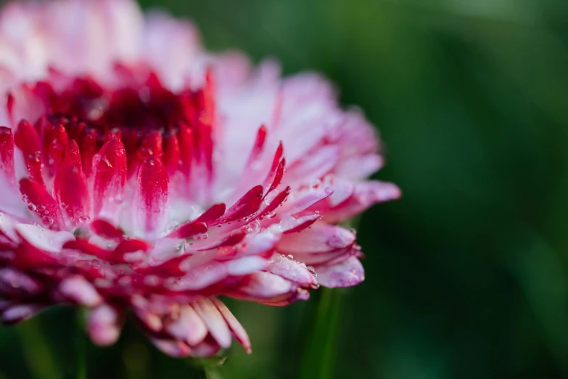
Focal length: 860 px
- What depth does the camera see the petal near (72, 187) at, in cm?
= 6.4
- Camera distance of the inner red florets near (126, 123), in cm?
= 8.4
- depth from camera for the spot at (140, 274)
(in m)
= 0.061
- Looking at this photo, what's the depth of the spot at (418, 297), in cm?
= 9.9
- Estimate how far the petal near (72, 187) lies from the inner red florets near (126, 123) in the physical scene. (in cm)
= 2.1
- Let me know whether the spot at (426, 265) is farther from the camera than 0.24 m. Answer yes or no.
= No
